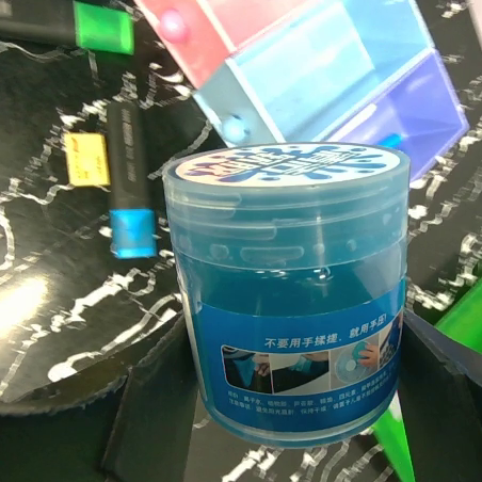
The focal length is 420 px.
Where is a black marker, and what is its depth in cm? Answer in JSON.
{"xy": [131, 215], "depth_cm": 28.3}
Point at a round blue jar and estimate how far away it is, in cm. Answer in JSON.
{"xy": [290, 231], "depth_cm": 8.4}
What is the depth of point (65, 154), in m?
0.274
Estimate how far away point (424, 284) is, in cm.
45.1
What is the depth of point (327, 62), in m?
0.363
